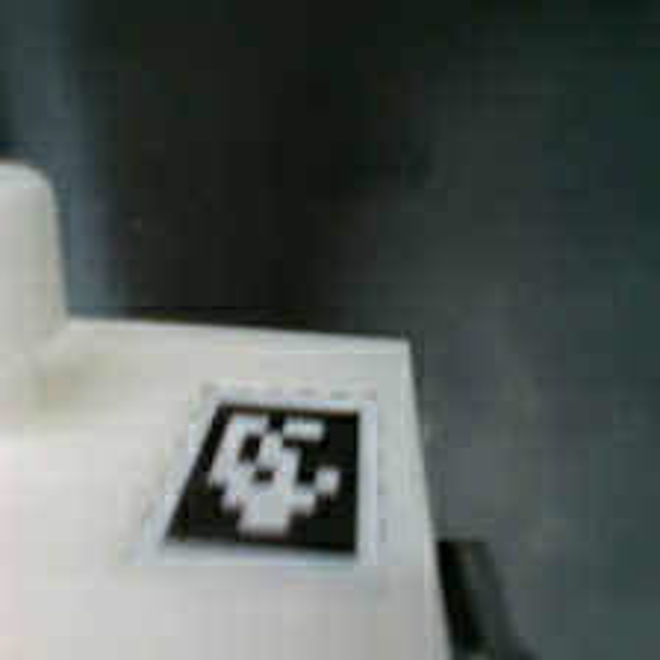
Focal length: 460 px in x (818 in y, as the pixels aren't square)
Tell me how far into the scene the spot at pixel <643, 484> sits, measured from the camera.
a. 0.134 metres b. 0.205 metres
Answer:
a.
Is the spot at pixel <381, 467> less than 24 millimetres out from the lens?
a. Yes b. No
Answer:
b.
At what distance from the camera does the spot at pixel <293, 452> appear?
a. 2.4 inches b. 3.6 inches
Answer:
a.
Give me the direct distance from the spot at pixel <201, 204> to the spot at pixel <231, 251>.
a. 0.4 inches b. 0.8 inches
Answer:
a.
